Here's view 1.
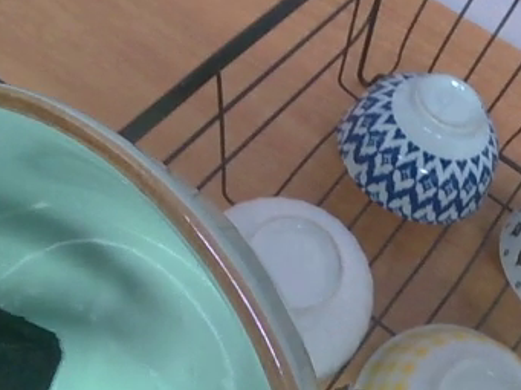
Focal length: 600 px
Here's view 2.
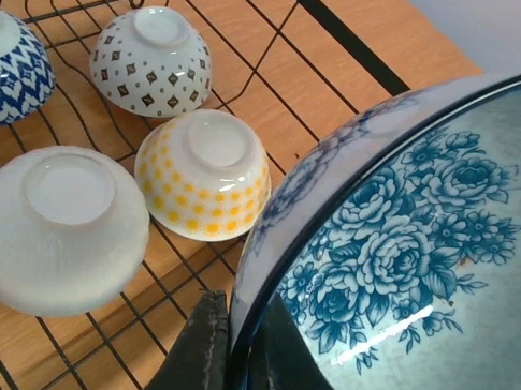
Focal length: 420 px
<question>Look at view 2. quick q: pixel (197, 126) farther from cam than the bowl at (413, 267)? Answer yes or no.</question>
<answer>yes</answer>
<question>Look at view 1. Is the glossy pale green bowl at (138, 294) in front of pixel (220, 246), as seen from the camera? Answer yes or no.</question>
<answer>no</answer>
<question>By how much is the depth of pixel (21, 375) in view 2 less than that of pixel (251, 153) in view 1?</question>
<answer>18.0 centimeters</answer>
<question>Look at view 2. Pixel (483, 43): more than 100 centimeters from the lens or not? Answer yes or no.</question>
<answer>no</answer>
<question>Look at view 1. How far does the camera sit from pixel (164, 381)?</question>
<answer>12.9 centimeters</answer>
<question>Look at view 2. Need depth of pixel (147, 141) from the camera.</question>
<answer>34.1 centimeters</answer>
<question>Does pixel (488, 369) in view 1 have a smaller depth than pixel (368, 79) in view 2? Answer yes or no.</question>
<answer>yes</answer>
